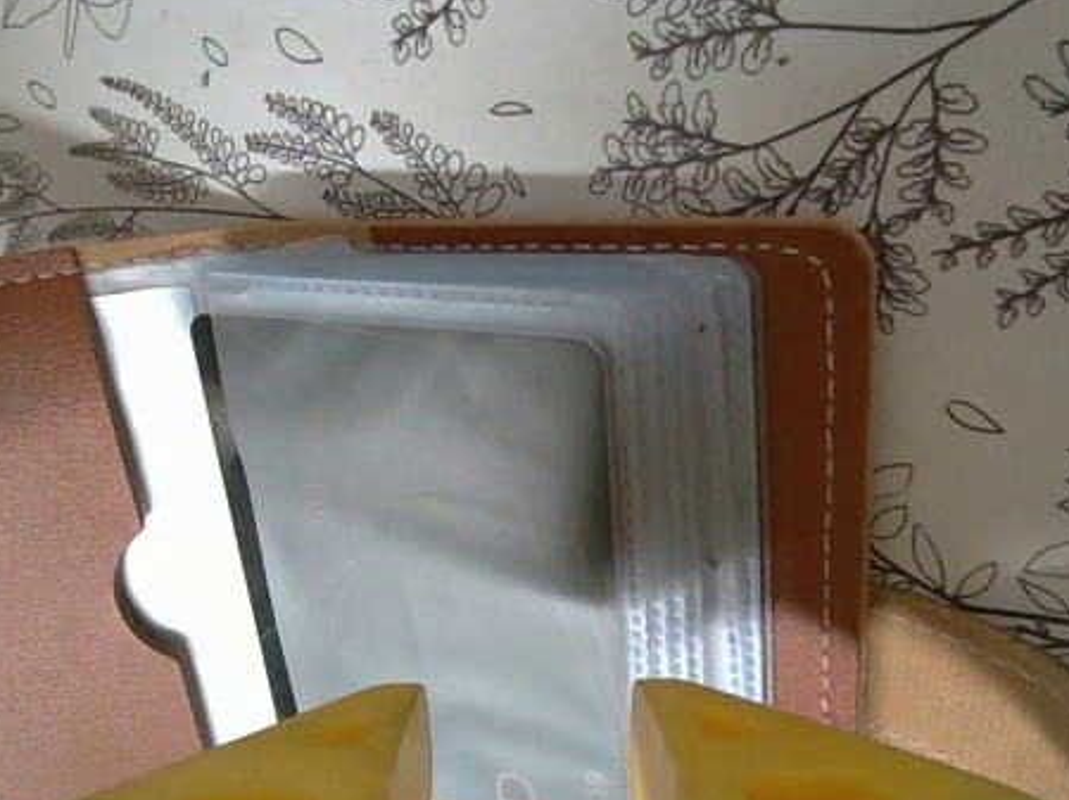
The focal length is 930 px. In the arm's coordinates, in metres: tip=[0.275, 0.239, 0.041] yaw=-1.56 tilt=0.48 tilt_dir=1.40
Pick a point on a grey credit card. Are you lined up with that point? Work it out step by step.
Grey credit card: at (443, 513)
Going straight down, the gripper lands at: (592, 637)
Error right in the image ~ -0.019 m
Error up in the image ~ 0.012 m
Image right, in the arm's axes = (cos(yaw), sin(yaw)) = (cos(-1.56), sin(-1.56)) = (0.011, -1.000)
Image up, in the arm's axes = (-sin(yaw), cos(yaw)) = (1.000, 0.011)
Move = error right * image right + error up * image up = -0.019 * (0.011, -1.000) + 0.012 * (1.000, 0.011) = (0.012, 0.019) m
Target = tip + move = (0.275, 0.239) + (0.012, 0.019) = (0.287, 0.258) m
Distance to move = sqrt(0.012**2 + 0.019**2) = 0.022 m
Lined up (within 0.02 m)? 0.022 >= 0.02, so no
